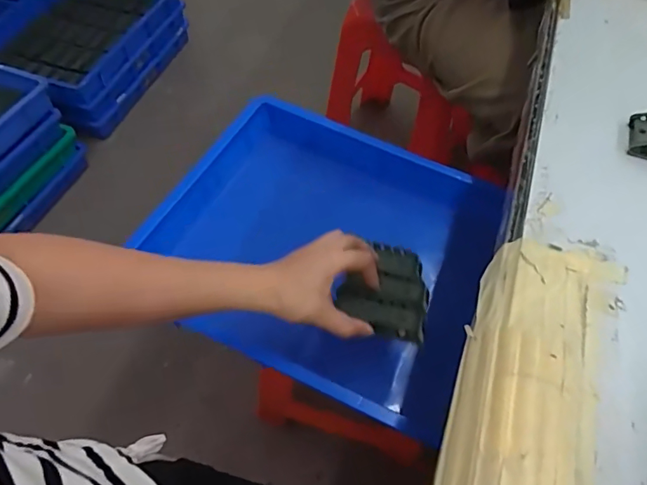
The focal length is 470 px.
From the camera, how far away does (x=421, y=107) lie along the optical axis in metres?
1.14

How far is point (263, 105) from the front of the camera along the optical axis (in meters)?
0.71

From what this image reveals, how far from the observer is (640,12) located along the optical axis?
512mm

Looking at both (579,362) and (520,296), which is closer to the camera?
(579,362)

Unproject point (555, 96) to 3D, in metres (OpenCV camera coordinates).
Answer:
(0.217, -0.136, 0.426)

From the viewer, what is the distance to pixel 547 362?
27.7cm

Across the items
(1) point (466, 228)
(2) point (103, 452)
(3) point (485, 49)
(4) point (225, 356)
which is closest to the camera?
(2) point (103, 452)

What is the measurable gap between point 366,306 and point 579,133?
25.7 cm

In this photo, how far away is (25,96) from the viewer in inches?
43.21

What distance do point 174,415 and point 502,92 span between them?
0.94m

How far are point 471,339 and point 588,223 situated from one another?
134 mm

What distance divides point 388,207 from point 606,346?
0.44m

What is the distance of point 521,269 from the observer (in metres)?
0.32

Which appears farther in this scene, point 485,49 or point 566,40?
point 485,49

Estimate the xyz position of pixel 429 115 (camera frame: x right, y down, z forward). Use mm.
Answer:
(267, -319, 1174)

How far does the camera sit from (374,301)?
1.600 ft

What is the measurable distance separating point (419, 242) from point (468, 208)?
0.285ft

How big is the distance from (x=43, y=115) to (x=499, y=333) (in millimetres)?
1198

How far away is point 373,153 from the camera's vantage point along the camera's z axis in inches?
27.70

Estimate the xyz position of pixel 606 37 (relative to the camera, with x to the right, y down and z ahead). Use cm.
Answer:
(29.8, -21.6, 47.8)

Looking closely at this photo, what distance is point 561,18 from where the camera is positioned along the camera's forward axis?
0.50 meters

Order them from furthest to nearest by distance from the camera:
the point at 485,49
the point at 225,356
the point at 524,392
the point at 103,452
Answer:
the point at 225,356 → the point at 485,49 → the point at 103,452 → the point at 524,392

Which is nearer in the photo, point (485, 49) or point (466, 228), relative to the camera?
point (466, 228)
